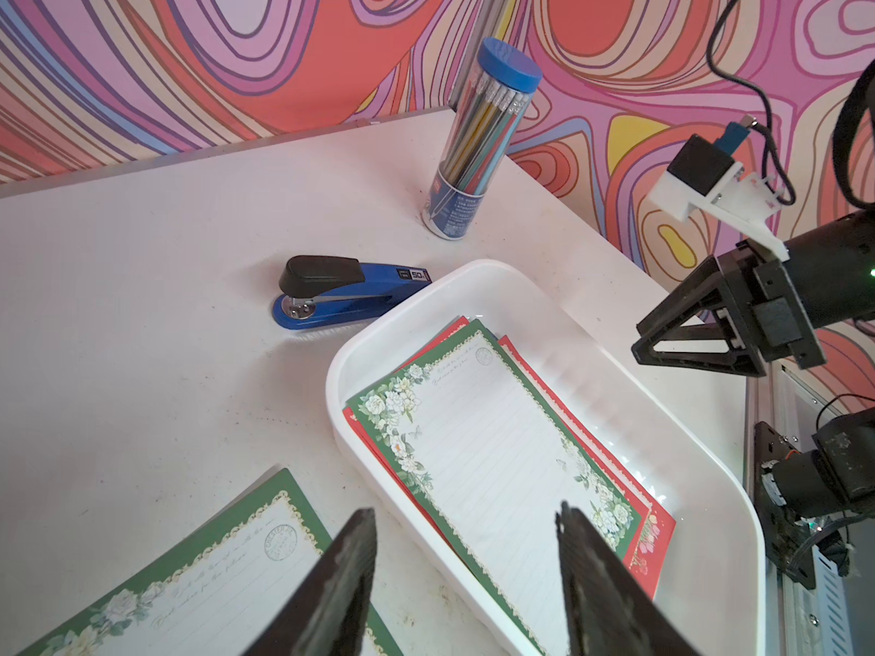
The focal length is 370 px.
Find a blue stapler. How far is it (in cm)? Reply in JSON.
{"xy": [337, 290], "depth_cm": 32.7}
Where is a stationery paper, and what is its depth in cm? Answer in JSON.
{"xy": [202, 602], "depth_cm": 21.3}
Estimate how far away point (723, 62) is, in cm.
54.0
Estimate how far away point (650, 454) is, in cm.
38.2
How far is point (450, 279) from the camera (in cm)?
34.6
